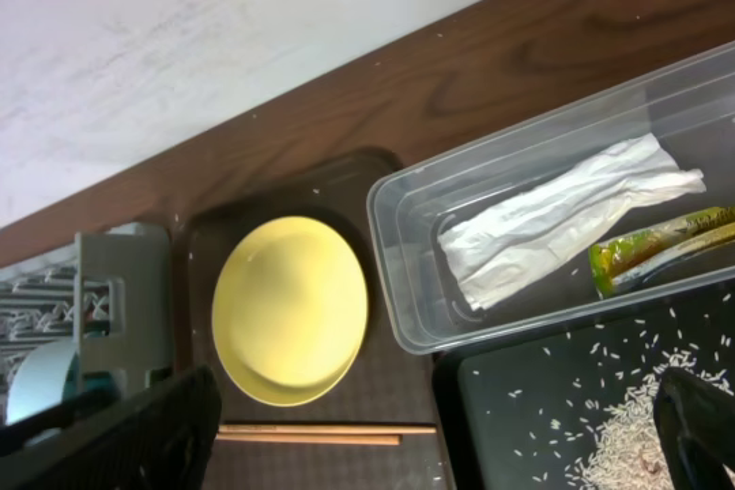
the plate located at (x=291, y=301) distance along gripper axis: 319 mm.
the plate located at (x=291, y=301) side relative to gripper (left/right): Left.
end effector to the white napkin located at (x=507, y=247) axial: 269 mm.
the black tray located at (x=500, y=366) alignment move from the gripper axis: Right by 57 mm, down by 182 mm.
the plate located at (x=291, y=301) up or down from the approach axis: Down.
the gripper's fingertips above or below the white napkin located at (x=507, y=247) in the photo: Below.
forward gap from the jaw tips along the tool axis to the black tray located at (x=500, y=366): 228 mm.
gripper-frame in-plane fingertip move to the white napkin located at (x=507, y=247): Right by 62 mm, down by 88 mm.
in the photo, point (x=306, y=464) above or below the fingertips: Below.
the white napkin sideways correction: Right by 62 mm.
